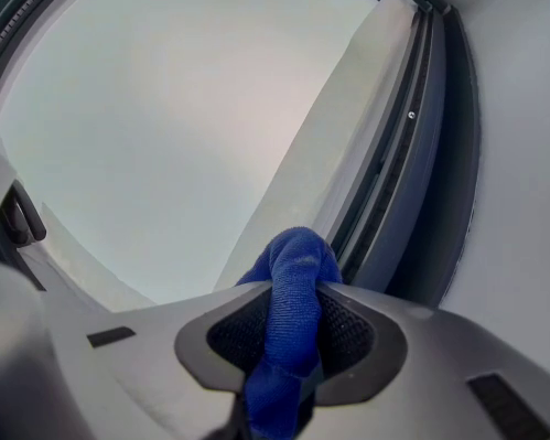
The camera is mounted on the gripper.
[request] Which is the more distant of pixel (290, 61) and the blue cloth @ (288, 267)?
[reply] pixel (290, 61)
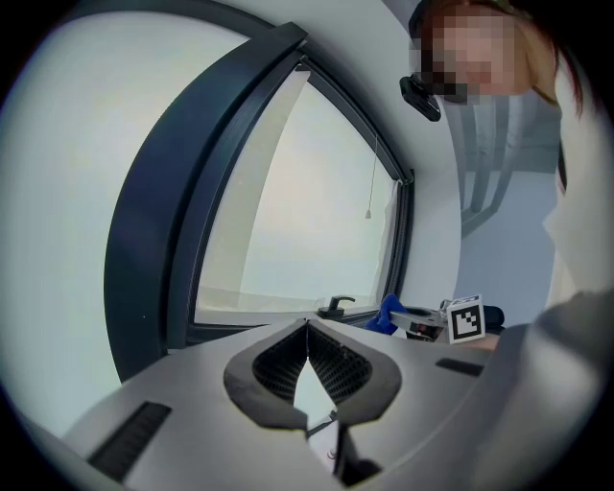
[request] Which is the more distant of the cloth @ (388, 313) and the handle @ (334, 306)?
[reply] handle
